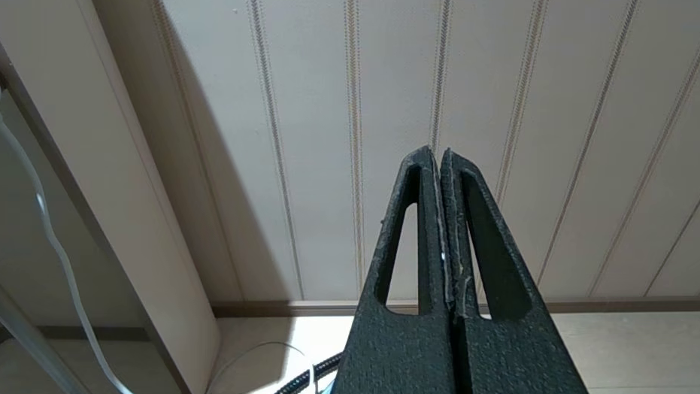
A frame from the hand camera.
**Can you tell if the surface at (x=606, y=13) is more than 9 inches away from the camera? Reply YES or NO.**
YES.

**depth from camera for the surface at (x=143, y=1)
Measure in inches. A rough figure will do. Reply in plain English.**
It's about 19 inches away.

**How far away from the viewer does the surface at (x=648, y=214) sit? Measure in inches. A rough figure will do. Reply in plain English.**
That's 22 inches.

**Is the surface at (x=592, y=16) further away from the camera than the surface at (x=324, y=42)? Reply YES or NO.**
NO.

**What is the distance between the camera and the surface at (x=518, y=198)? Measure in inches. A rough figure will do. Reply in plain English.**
Roughly 23 inches from the viewpoint.

